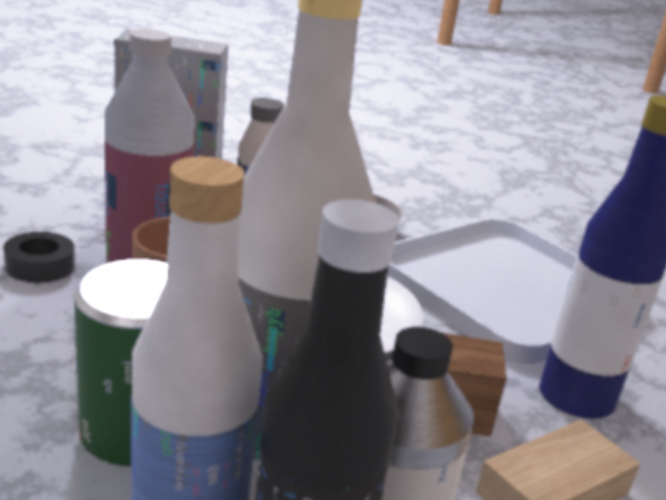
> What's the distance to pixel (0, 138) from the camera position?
38.1 in
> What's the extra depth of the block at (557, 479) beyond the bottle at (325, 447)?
6.6 in
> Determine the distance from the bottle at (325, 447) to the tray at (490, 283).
18.5 in
